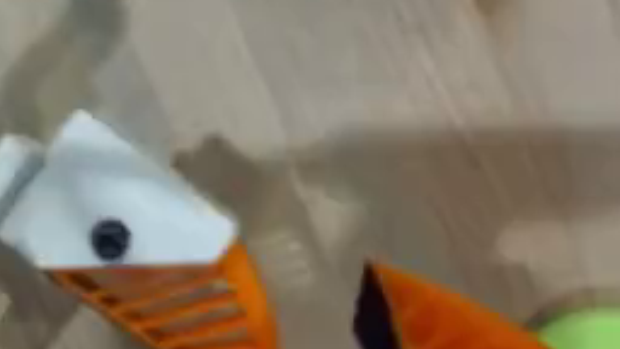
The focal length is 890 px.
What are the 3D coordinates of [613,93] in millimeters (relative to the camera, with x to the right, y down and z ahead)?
(122, -32, 399)

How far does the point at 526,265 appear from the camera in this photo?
40.1cm

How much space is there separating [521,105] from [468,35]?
0.04 metres

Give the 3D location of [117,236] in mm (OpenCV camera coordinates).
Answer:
(-50, 16, 225)

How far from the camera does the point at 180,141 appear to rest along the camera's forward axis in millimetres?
405

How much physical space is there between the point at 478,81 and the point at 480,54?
0.01 meters

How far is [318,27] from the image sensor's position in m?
0.40

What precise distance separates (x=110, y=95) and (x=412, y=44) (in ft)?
0.44

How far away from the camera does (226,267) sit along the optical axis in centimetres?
22.8

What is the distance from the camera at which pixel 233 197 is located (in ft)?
1.33

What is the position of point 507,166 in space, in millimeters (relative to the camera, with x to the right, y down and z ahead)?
(81, -3, 401)

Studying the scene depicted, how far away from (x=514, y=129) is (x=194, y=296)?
21.2 centimetres

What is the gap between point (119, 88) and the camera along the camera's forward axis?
405 mm

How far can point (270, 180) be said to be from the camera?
404 mm

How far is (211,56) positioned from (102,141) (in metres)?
0.19

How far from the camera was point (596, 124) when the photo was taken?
0.40 meters

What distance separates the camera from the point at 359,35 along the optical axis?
401mm

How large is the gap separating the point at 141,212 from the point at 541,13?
0.23 m
